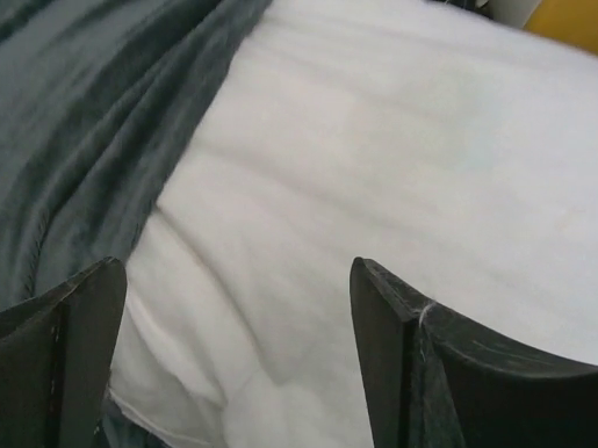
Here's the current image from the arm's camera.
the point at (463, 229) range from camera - 22.7 cm
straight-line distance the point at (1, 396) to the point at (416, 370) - 6.9 cm
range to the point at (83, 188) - 24.2 cm
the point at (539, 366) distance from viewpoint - 7.0 cm
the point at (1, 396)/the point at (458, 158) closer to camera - the point at (1, 396)
